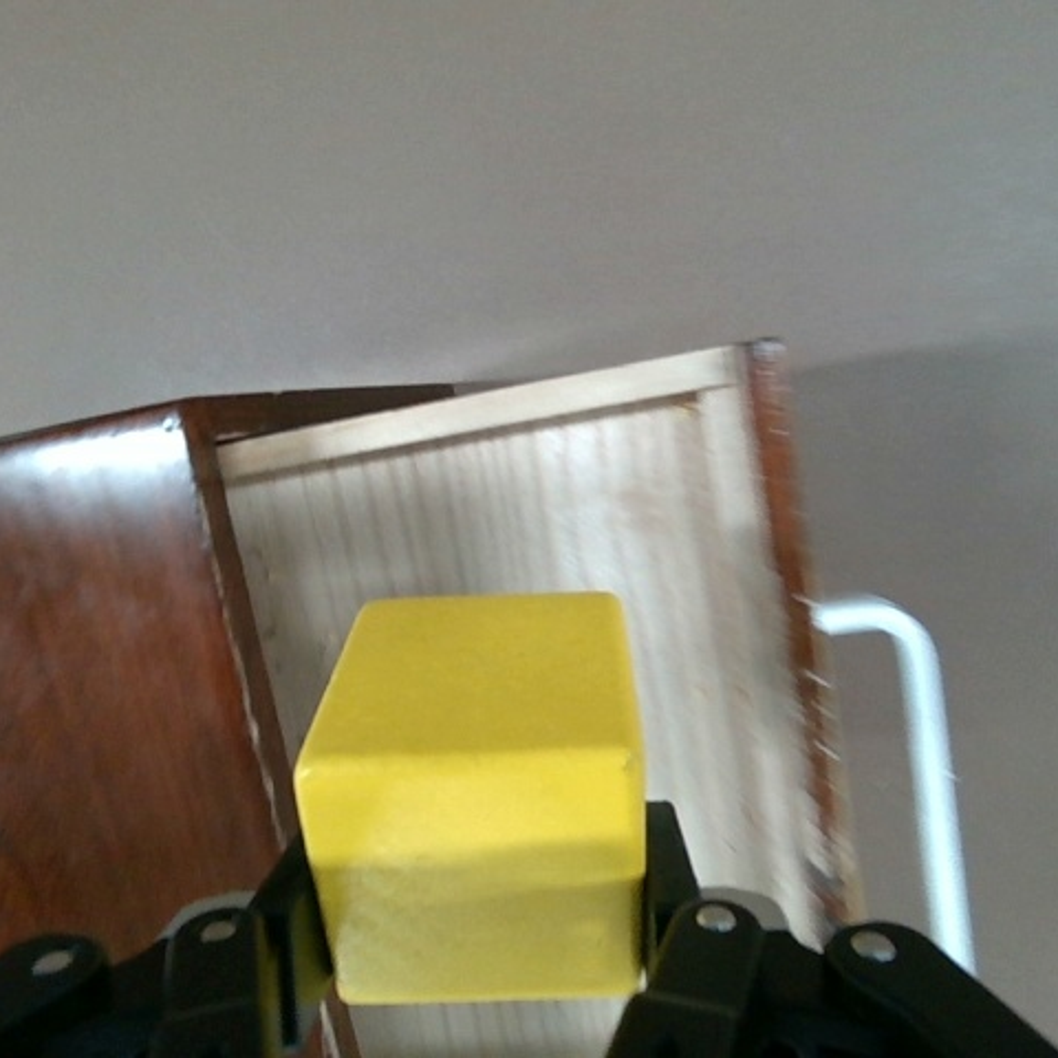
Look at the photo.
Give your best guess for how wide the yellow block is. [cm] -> Approx. 5.1 cm.
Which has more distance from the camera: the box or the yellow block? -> The box.
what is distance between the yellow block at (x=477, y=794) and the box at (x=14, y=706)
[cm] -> Approx. 15.9 cm.
